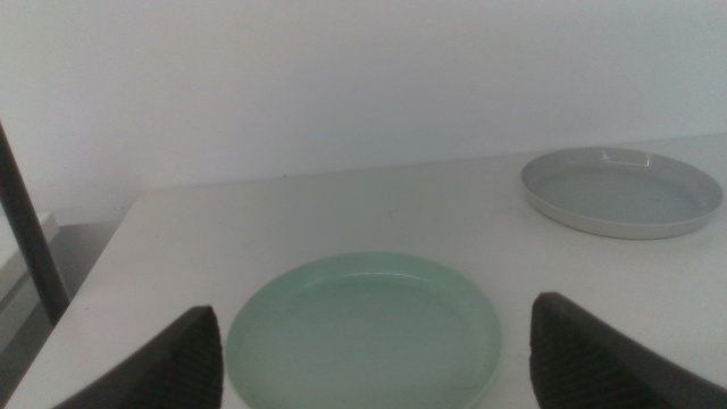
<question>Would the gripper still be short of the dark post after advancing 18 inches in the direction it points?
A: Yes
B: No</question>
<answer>B</answer>
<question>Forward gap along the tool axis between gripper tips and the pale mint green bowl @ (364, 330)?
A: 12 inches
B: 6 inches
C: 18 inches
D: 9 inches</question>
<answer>D</answer>
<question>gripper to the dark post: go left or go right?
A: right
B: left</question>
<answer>B</answer>
